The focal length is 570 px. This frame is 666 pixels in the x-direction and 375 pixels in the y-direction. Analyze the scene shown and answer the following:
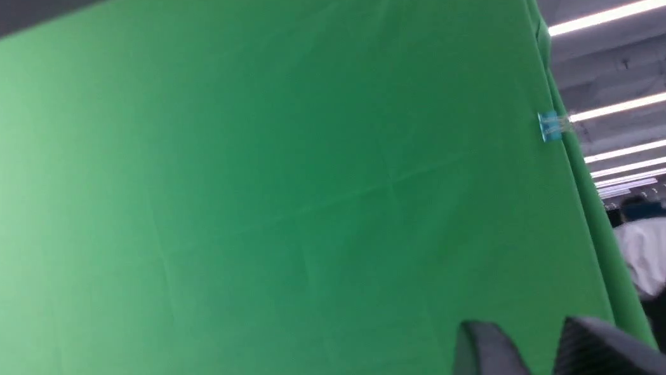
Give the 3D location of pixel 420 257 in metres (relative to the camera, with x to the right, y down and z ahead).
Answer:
(0.091, 0.073, 0.602)

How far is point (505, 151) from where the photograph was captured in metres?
0.598

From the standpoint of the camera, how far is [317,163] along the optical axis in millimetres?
634

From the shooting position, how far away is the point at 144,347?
65.1cm

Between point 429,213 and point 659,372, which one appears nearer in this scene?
point 659,372

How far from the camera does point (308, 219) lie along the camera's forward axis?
2.065 feet

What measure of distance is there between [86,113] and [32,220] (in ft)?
0.487

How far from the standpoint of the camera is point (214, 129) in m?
0.662

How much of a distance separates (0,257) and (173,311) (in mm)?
243

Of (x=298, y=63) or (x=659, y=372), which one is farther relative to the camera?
(x=298, y=63)

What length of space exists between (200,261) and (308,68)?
0.250m

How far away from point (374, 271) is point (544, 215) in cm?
17.9

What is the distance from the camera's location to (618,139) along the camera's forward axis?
15.329 ft

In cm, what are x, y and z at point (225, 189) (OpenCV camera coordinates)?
(-12.3, 0.3, 65.2)

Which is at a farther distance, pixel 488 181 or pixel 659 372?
pixel 488 181

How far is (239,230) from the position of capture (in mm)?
644

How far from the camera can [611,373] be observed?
0.338 feet

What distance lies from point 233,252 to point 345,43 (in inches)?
10.38

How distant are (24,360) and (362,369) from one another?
1.356ft

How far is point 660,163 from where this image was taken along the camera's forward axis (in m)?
4.634

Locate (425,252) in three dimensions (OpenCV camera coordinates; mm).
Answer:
(96, 68, 601)
